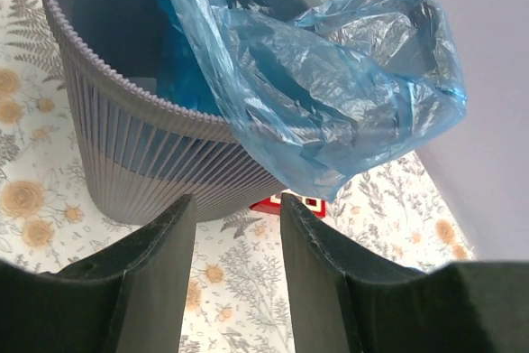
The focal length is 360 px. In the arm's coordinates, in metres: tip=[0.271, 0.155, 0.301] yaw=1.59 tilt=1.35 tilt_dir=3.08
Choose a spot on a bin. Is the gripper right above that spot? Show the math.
Bin: pixel (151, 152)
Where the gripper would land: (147, 282)
Offset right in the image: about -0.033 m
Offset up in the image: about 0.039 m
Image right, in the arm's axes = (cos(yaw), sin(yaw)) = (cos(1.59), sin(1.59)) = (-0.019, 1.000)
Image up, in the arm's axes = (-sin(yaw), cos(yaw)) = (-1.000, -0.019)
Move = offset right * image right + offset up * image up = -0.033 * (-0.019, 1.000) + 0.039 * (-1.000, -0.019) = (-0.038, -0.034) m
Target = tip + move = (0.271, 0.155) + (-0.038, -0.034) = (0.233, 0.121) m
Distance to move = sqrt((-0.038)^2 + (-0.034)^2) = 0.051 m
Lined up (within 0.02 m)? 0.051 >= 0.02, so no
